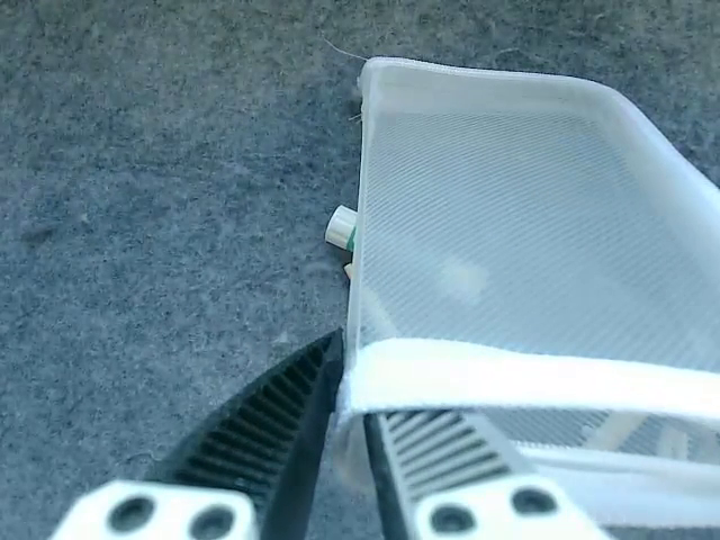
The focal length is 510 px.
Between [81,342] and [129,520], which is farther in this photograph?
[81,342]

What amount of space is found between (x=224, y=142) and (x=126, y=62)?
79mm

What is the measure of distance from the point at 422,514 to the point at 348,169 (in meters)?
0.222

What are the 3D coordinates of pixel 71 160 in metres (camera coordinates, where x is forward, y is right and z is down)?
(0.293, -0.165, -0.062)

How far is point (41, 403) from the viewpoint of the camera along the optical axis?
27.6cm

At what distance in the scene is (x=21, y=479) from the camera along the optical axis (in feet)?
0.890

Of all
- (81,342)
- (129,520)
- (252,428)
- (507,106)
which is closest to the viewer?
(129,520)

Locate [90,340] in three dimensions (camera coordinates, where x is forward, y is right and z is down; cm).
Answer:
(27.8, -14.6, 3.9)

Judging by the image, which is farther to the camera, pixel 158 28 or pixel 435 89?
pixel 158 28

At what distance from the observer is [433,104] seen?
0.259m

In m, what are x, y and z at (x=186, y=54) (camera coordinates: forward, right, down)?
(0.294, -0.100, -0.124)

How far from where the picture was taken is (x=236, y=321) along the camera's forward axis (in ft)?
0.890

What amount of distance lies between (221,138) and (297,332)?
4.60 inches

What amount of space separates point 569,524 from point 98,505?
6.6 cm

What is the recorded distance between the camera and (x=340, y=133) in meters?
0.279

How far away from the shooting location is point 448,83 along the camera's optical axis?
0.260m

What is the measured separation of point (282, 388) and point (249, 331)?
166 millimetres

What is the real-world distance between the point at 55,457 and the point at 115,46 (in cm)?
23.3

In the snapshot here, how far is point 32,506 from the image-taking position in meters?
0.269

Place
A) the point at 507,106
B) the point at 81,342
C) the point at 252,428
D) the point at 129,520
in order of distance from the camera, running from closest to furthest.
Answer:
the point at 129,520
the point at 252,428
the point at 507,106
the point at 81,342

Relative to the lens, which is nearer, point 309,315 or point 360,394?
point 360,394

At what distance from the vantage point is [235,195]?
0.280 metres

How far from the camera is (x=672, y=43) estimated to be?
0.877 ft
